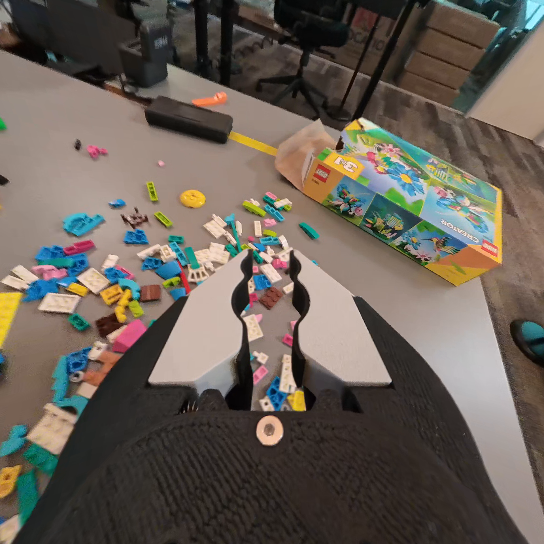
<question>Has the spot at pixel column 512, row 74 got more than 2000 mm of space between it and the camera?</question>
<answer>yes</answer>
<question>Looking at this photo, what's the depth of the spot at pixel column 429, row 333?</question>
<answer>270 mm</answer>
<question>Can you tell me which is farther away, the spot at pixel column 353, row 108 or the spot at pixel column 491, row 289?</question>
<answer>the spot at pixel column 353, row 108</answer>
<question>Camera-wise, the spot at pixel column 423, row 380 or the spot at pixel column 5, row 491, which is closer?</question>
<answer>the spot at pixel column 423, row 380</answer>
